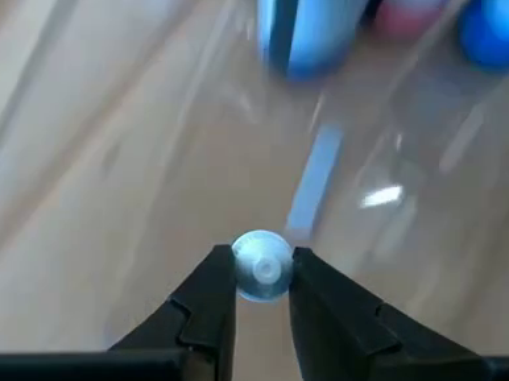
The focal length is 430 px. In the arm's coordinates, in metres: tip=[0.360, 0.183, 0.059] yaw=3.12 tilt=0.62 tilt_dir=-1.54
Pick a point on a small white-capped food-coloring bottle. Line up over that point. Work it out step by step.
Small white-capped food-coloring bottle: at (264, 268)
Going straight down, the gripper lands at: (270, 270)
Error right in the image ~ -0.002 m
Error up in the image ~ -0.001 m
Image right, in the arm's axes = (cos(yaw), sin(yaw)) = (cos(3.12), sin(3.12)) = (-1.000, 0.022)
Image up, in the arm's axes = (-sin(yaw), cos(yaw)) = (-0.022, -1.000)
Move = error right * image right + error up * image up = -0.002 * (-1.000, 0.022) + (-0.001) * (-0.022, -1.000) = (0.002, 0.001) m
Goal = tip + move = (0.360, 0.183) + (0.002, 0.001) = (0.362, 0.184) m
Distance to move = sqrt(0.002**2 + 0.001**2) = 0.002 m
Already lined up (within 0.02 m)? 0.002 < 0.02, so yes
